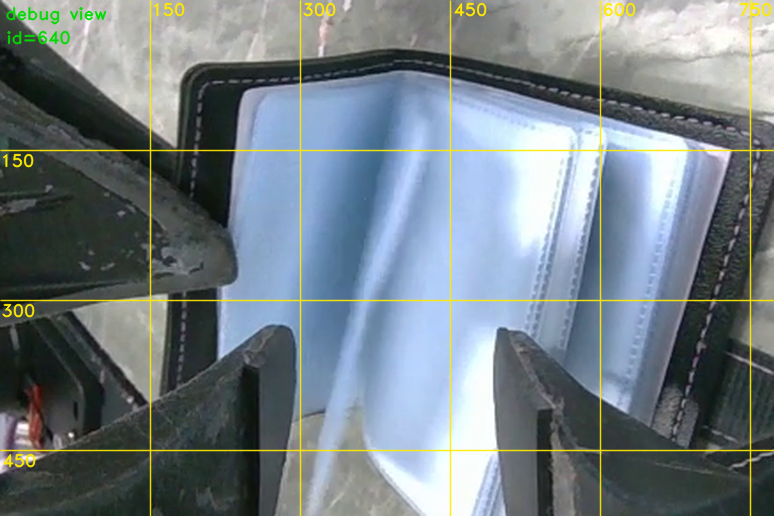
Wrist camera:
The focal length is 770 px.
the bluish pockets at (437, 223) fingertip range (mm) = 35
